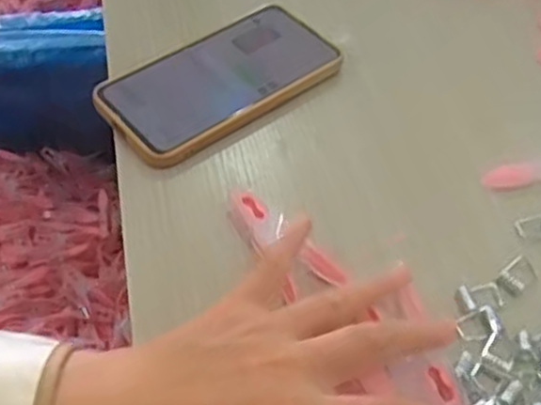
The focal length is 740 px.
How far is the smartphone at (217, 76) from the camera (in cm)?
48.0
